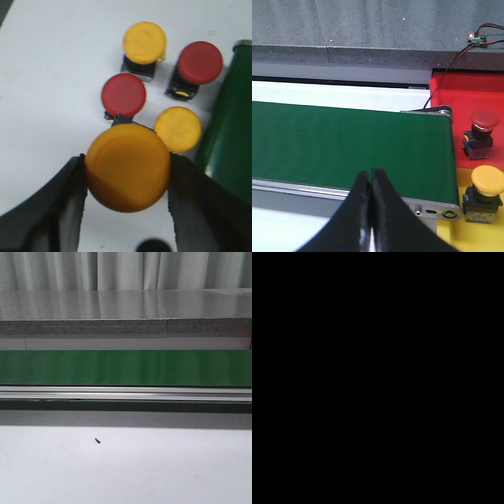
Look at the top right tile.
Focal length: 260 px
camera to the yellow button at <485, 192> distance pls 11.4 inches.
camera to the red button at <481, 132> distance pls 15.0 inches.
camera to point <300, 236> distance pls 13.1 inches.
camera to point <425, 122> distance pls 15.1 inches.
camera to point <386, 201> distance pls 3.4 inches.
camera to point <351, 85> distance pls 23.6 inches.
